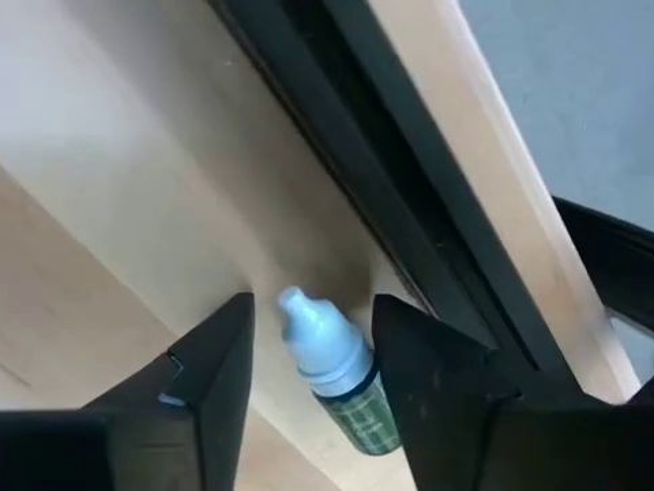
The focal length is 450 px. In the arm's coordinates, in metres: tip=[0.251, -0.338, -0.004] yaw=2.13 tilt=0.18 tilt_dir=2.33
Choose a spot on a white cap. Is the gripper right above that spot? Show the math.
White cap: at (326, 341)
Going straight down, the gripper lands at: (323, 321)
Error right in the image ≈ -0.002 m
Error up in the image ≈ -0.001 m
Image right, in the arm's axes = (cos(yaw), sin(yaw)) = (cos(2.13), sin(2.13)) = (-0.531, 0.848)
Image up, in the arm's axes = (-sin(yaw), cos(yaw)) = (-0.848, -0.531)
Move = error right × image right + error up × image up = -0.002 × (-0.531, 0.848) + (-0.001) × (-0.848, -0.531) = (0.002, -0.001) m
Target = tip + move = (0.251, -0.338) + (0.002, -0.001) = (0.253, -0.339) m
Distance to move = √(0.002² + (-0.001)²) = 0.002 m
Lined up (within 0.02 m)? 0.002 < 0.02, so yes
